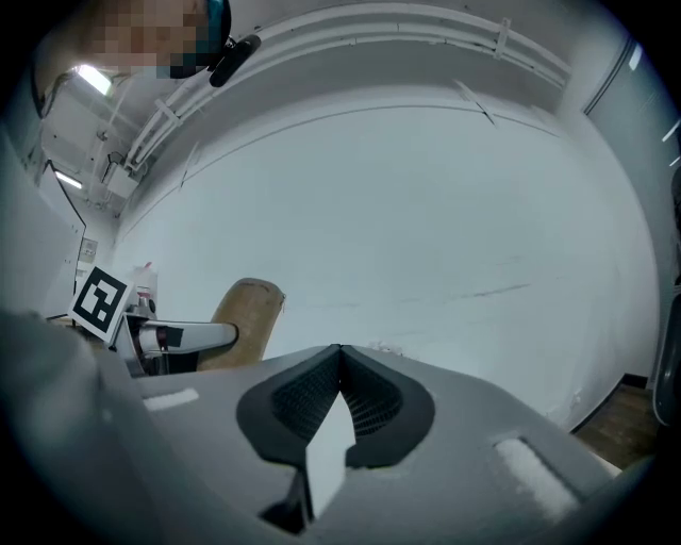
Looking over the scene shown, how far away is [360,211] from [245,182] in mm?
696

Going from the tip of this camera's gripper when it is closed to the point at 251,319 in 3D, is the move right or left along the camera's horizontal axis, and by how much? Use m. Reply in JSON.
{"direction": "left", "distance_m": 0.105}

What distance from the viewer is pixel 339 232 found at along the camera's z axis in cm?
58.8

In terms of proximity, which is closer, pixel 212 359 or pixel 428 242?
pixel 212 359

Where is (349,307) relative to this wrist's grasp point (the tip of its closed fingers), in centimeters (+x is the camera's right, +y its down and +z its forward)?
(3.4, 7.1, 42.5)

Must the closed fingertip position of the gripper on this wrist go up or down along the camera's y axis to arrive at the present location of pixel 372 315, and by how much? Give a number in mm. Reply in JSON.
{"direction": "down", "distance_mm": 96}

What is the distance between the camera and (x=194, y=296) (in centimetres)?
71.2

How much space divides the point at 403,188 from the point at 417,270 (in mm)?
325

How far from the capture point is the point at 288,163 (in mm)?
719

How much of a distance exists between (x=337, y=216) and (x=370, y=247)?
0.589 feet

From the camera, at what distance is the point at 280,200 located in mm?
681

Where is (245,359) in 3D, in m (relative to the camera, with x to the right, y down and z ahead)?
(-0.112, 0.104, 0.158)

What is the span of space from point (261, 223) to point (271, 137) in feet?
2.095

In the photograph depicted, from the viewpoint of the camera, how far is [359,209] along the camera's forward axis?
0.589m

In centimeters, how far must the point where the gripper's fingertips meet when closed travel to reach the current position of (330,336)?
45.5

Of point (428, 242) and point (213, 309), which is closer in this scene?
point (428, 242)

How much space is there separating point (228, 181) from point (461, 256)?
1.274m

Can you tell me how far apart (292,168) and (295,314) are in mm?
685

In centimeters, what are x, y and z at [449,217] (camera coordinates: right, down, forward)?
(39.4, -19.1, 50.8)

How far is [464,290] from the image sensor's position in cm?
45.5

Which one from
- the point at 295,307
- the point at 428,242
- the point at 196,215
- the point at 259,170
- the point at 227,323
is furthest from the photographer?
the point at 196,215

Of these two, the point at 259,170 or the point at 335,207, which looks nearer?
the point at 335,207

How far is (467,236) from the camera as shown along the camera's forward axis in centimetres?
48.2

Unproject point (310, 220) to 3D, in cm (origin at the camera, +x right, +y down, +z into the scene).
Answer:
(-12.6, -19.8, 62.6)

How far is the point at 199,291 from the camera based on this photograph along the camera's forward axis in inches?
27.79

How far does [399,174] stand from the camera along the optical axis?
580mm

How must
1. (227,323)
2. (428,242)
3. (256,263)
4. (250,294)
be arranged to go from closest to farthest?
(227,323)
(250,294)
(428,242)
(256,263)
